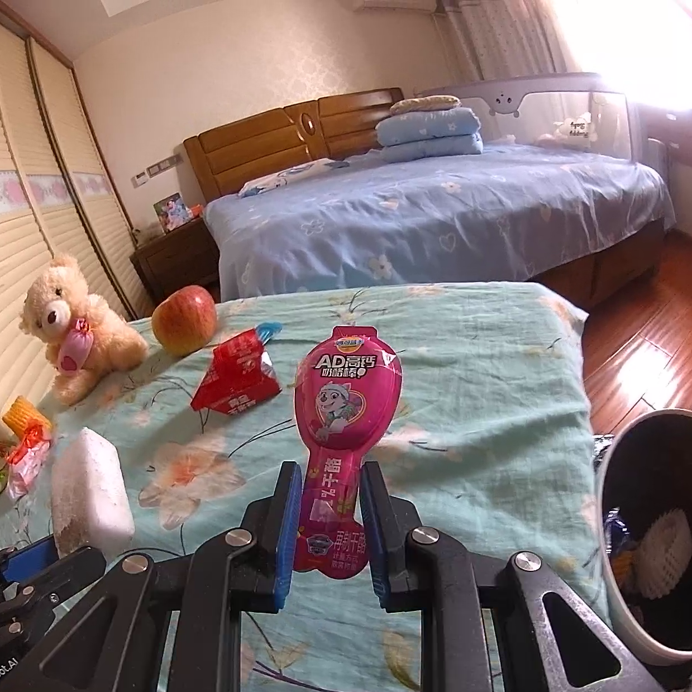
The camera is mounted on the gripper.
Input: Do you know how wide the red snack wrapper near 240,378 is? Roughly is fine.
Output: ~68 mm
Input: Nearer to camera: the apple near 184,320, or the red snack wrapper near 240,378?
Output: the red snack wrapper
